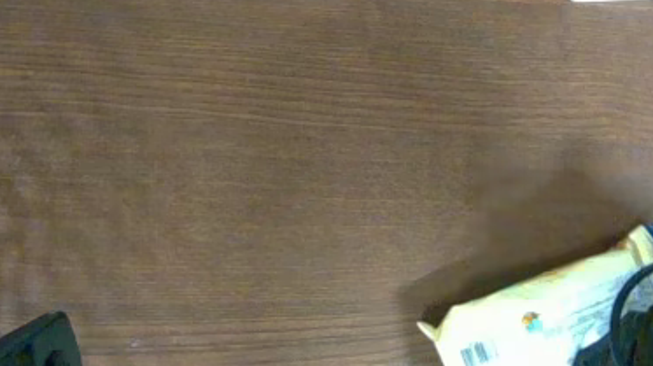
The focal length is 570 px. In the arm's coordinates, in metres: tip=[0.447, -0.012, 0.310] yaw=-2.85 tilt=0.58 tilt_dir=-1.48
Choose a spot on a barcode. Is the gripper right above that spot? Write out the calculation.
Barcode: pixel (478, 354)
Going straight down, the gripper lands at: (305, 237)
Gap right in the image ≈ 0.121 m
Gap up in the image ≈ -0.079 m
Image right, in the arm's axes = (cos(yaw), sin(yaw)) = (cos(-2.85), sin(-2.85)) = (-0.958, -0.287)
Image up, in the arm's axes = (-sin(yaw), cos(yaw)) = (0.287, -0.958)
Move = gap right × image right + gap up × image up = 0.121 × (-0.958, -0.287) + (-0.079) × (0.287, -0.958) = (-0.139, 0.041) m
New position = tip + move = (0.447, -0.012) + (-0.139, 0.041) = (0.308, 0.029) m
Length of the move = √((-0.139)² + 0.041²) = 0.145 m
Lined up (within 0.02 m)? 0.145 ≥ 0.02, so no
